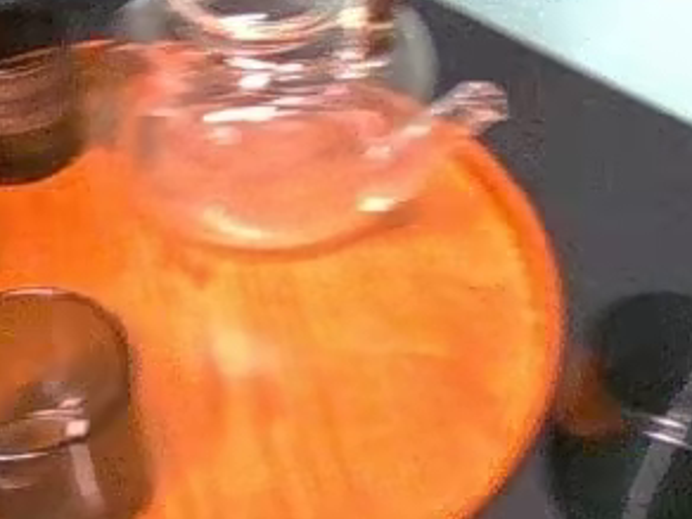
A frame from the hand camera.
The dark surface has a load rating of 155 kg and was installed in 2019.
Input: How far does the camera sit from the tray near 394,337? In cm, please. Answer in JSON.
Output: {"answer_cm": 35.7}
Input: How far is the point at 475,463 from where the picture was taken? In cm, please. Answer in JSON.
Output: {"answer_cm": 31.5}
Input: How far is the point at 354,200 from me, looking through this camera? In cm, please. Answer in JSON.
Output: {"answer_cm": 36.8}
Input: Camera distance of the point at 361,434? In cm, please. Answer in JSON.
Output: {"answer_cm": 32.1}
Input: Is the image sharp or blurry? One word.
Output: Blurry
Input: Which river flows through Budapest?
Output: The Danube
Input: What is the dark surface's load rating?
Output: The dark surface has a load rating of 155 kg.
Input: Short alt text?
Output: Clear glass pot on a round orange board
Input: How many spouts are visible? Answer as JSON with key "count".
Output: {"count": 1}
